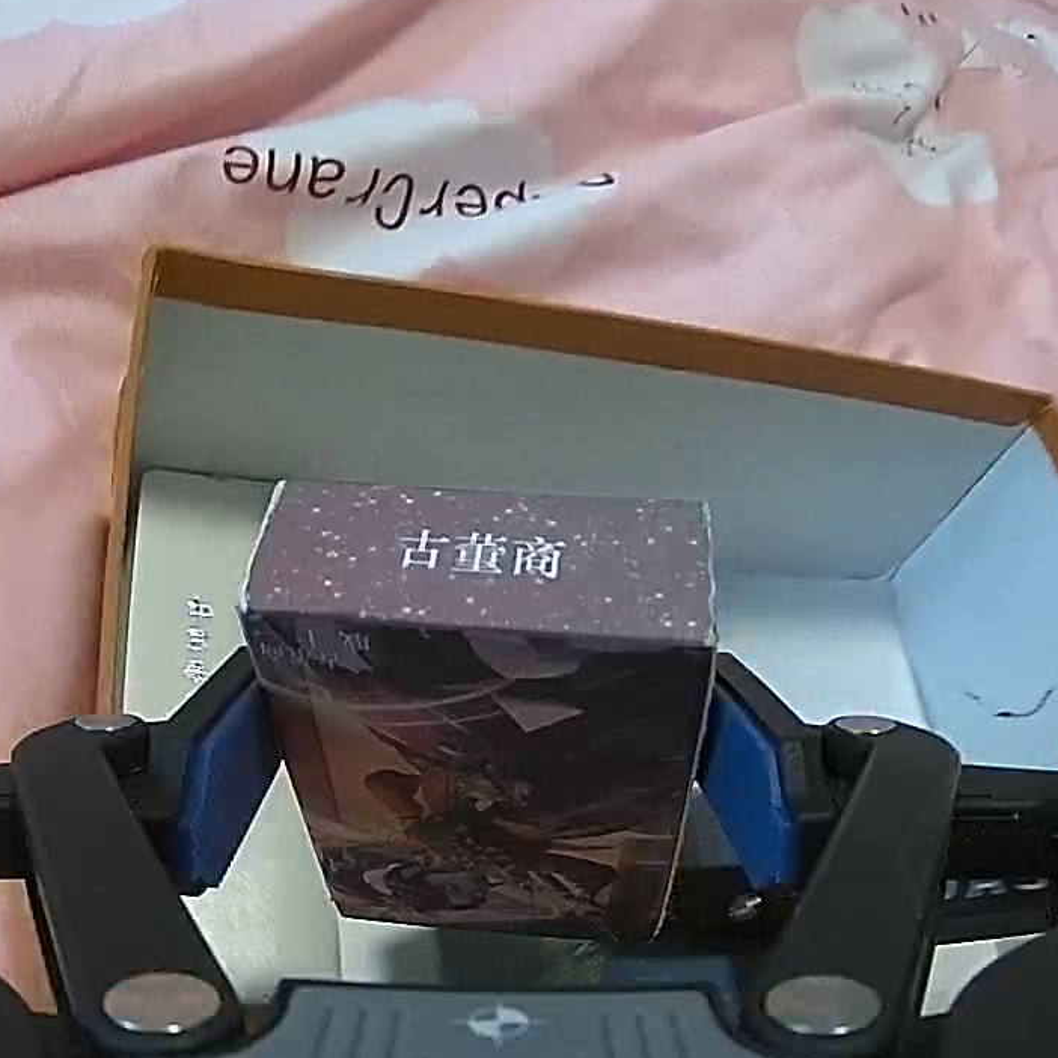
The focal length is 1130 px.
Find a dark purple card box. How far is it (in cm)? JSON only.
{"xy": [492, 681], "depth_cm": 12.0}
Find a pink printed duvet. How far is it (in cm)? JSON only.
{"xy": [39, 154], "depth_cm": 37.4}
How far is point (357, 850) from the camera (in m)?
0.14
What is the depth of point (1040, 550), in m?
0.36
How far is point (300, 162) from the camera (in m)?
0.43
